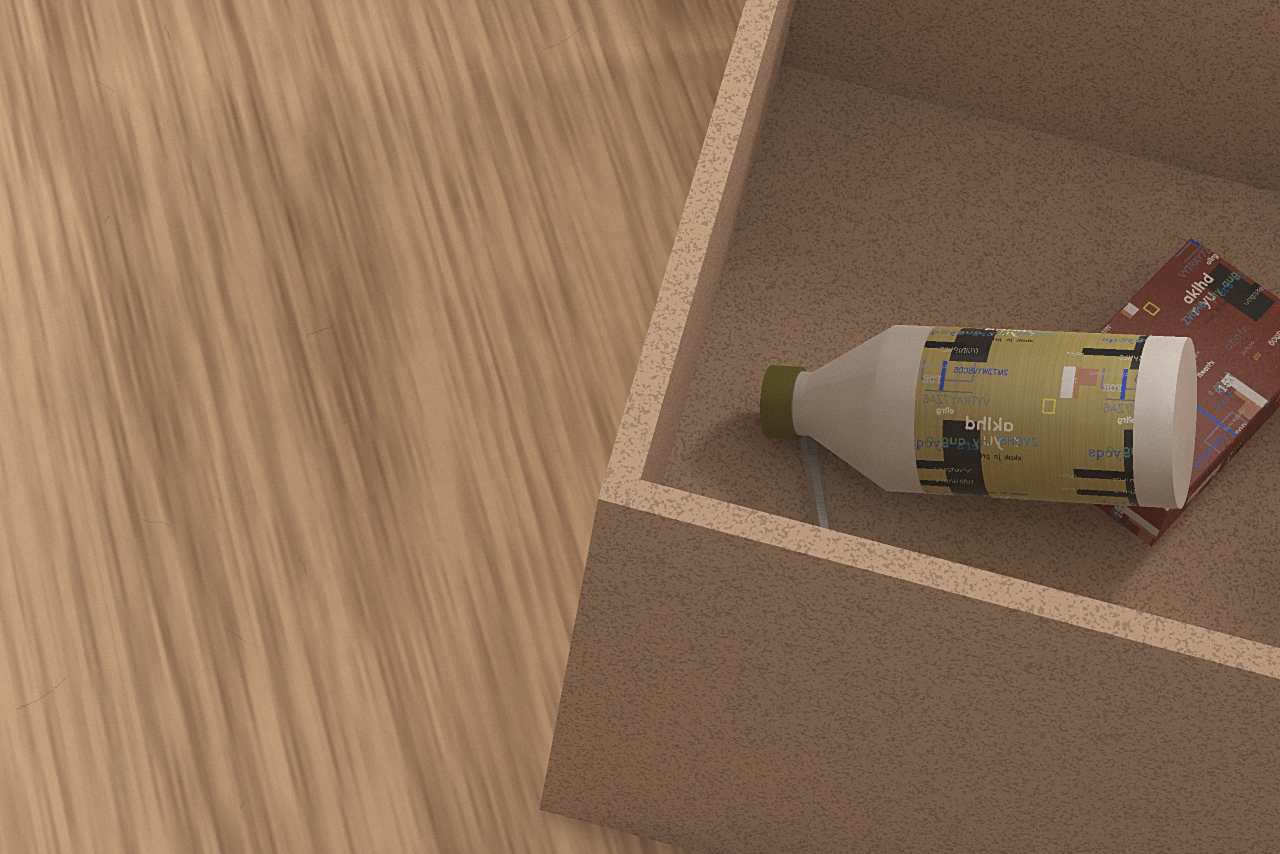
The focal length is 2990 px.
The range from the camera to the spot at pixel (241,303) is 1.2 m.
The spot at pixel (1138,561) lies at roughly 1.2 m from the camera.
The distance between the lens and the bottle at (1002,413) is 1.2 m.
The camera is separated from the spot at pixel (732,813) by 1.1 m.
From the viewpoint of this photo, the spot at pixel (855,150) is 1.3 m away.
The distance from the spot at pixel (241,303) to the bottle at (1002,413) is 0.3 m.
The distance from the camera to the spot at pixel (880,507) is 1.2 m.
